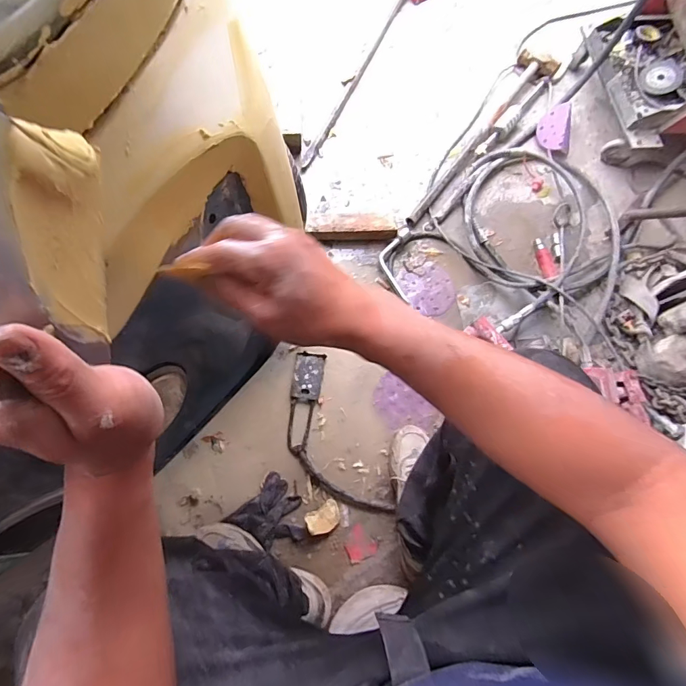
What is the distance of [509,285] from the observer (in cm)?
102.1

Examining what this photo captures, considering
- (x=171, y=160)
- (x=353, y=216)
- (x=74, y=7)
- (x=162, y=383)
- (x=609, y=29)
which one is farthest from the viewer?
(x=609, y=29)

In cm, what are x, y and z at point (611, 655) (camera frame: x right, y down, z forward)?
(21.9, 25.6, 38.0)

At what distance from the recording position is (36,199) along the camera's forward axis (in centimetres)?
18.5

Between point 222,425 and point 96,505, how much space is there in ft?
2.119

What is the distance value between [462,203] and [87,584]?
42.55 inches

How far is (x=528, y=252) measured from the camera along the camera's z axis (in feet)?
3.526

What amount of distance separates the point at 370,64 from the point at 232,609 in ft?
4.587

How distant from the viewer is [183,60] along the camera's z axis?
34.2 cm

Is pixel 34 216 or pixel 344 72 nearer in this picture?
pixel 34 216

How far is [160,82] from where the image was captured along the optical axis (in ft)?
1.076

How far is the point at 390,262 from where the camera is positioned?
3.368ft

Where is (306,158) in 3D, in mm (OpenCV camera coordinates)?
(-104, -514, 1110)

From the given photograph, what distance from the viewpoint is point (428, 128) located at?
1166 mm

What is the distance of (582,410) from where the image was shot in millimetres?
316

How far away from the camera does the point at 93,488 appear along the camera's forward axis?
254 millimetres

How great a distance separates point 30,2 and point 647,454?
498 millimetres

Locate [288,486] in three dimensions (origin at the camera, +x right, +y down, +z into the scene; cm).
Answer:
(-11.6, 29.2, 87.5)

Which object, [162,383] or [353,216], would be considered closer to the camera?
[162,383]

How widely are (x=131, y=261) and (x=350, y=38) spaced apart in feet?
4.436

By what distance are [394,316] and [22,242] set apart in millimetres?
241

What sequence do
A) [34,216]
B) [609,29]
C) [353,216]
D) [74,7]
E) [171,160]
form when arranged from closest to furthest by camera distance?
[34,216]
[74,7]
[171,160]
[353,216]
[609,29]

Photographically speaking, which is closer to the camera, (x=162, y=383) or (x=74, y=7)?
(x=74, y=7)
